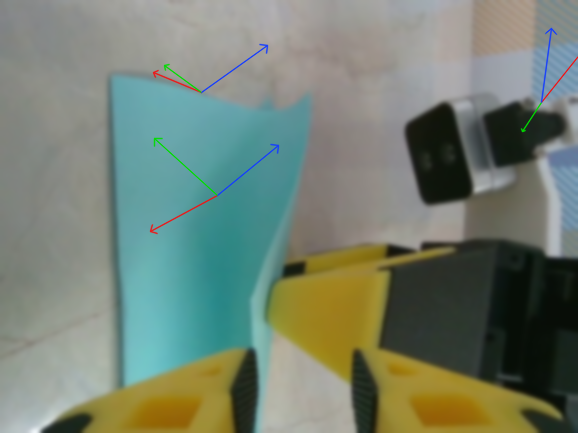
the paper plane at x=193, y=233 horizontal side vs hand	left
